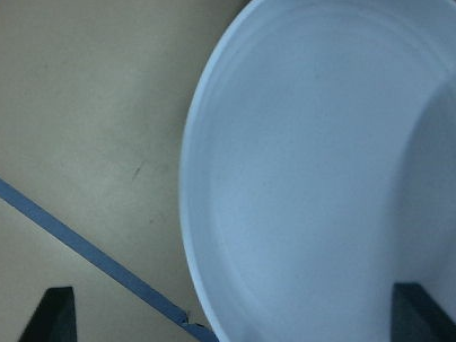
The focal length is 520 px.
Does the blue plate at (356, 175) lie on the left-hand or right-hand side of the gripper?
Right.

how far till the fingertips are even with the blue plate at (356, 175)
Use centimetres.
About 13.4 cm.

